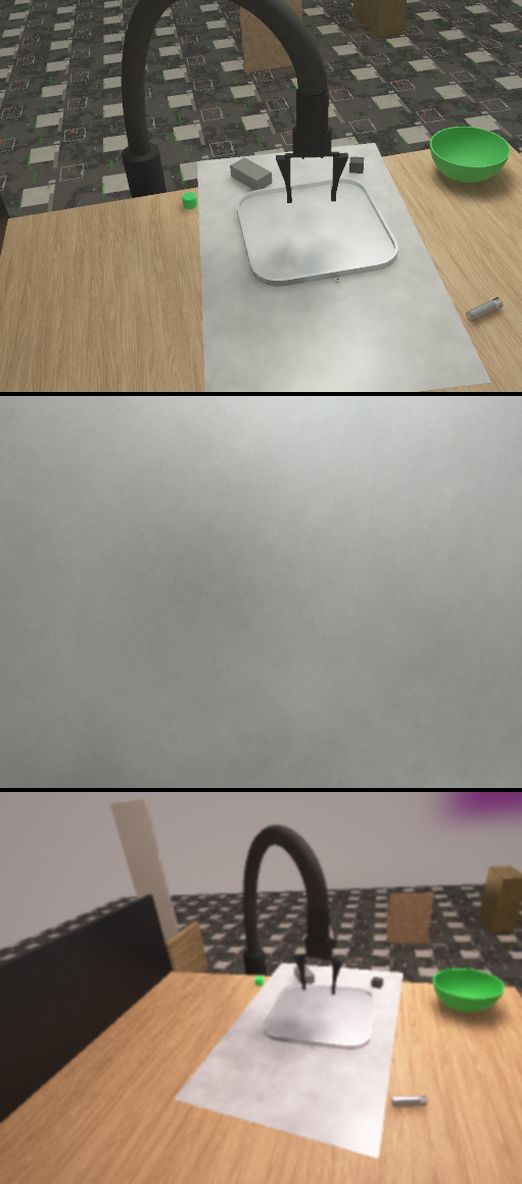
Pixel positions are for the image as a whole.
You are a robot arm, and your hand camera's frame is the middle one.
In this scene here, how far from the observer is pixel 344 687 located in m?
0.192

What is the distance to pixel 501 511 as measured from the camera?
17.0cm

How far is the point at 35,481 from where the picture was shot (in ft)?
0.522

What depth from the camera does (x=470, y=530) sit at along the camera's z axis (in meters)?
0.172

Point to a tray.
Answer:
(235,570)

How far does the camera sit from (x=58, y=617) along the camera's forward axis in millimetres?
176

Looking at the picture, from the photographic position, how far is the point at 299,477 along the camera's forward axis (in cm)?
16.3
